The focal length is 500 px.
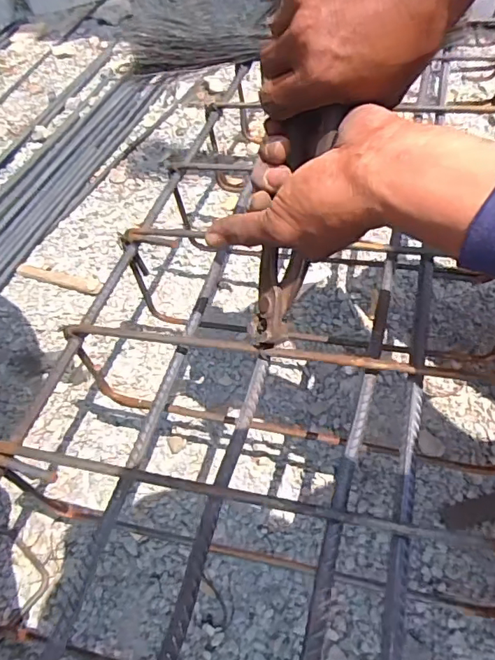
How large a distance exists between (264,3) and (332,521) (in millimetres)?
1333

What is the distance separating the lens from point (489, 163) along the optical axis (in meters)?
0.249

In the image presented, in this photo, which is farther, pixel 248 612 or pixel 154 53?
pixel 154 53

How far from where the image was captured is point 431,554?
44.1 cm

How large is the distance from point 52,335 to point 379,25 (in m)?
0.509

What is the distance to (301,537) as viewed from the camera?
451mm

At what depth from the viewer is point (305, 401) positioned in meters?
0.540

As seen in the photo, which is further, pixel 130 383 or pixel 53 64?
pixel 53 64

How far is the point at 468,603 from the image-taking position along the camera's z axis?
414 mm

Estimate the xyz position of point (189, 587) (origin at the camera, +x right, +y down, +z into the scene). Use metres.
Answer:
(-0.031, 0.137, 0.266)

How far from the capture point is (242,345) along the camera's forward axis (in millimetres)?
363

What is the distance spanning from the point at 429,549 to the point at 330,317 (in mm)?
275

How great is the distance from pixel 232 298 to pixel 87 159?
1.400 ft

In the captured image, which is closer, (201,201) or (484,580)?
(484,580)

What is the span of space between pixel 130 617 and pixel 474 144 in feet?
1.410

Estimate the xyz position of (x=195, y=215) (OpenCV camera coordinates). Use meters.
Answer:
(-0.079, -0.172, 0.756)

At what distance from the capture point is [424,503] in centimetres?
47.4

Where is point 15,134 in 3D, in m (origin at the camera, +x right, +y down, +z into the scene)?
(-0.430, -0.362, 0.930)

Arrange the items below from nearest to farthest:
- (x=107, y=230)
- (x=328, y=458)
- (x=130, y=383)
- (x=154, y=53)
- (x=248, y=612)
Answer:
(x=248, y=612) → (x=328, y=458) → (x=130, y=383) → (x=154, y=53) → (x=107, y=230)

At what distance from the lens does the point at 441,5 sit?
0.252m

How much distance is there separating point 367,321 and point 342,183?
0.348 meters

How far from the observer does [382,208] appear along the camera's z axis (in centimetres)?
27.2

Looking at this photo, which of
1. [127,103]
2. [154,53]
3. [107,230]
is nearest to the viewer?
[154,53]
